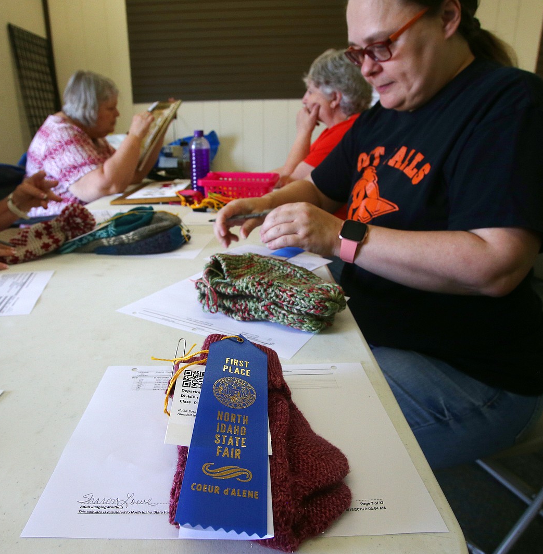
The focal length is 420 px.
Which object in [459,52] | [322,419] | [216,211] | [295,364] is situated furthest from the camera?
[216,211]

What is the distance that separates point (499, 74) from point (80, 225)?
41.1 inches

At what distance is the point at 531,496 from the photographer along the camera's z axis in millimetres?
1190

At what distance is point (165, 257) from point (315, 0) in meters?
2.34

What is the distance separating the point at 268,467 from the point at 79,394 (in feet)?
0.96

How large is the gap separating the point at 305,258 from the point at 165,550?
0.79m

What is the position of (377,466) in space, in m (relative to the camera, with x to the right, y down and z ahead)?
(0.11, 0.19, 0.43)

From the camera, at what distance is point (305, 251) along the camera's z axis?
3.72ft

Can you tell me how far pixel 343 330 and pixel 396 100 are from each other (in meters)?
0.57

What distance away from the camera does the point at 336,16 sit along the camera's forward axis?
2.64 metres

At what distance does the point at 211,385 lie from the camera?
0.46 m

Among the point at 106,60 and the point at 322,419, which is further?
the point at 106,60

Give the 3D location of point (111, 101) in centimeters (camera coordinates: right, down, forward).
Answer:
(-81, -88, 210)

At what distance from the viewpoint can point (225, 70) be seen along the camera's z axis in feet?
9.23

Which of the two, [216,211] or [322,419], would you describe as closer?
[322,419]

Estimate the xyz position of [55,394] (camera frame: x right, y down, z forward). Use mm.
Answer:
(-277, 151, 542)

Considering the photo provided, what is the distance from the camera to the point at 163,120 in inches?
80.5

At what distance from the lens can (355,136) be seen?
3.88 feet

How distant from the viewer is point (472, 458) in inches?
32.8

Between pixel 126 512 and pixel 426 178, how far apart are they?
773 millimetres

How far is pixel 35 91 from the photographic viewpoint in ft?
8.81

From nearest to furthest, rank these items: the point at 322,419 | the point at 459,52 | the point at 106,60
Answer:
the point at 322,419 < the point at 459,52 < the point at 106,60

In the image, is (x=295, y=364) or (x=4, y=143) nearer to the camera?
(x=295, y=364)
